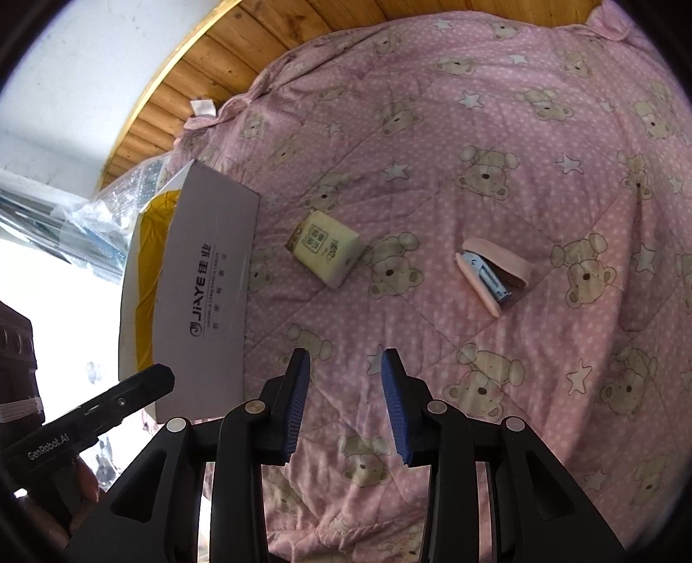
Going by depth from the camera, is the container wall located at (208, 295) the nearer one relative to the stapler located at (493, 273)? no
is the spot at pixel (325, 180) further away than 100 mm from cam yes
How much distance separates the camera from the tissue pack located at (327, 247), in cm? I'd say 24.9 cm.
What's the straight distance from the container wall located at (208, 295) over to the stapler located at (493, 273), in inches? About 11.4 in apart.
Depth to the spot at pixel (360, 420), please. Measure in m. Approximately 0.222 m.
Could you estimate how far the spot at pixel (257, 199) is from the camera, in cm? 35.7 cm from the camera.
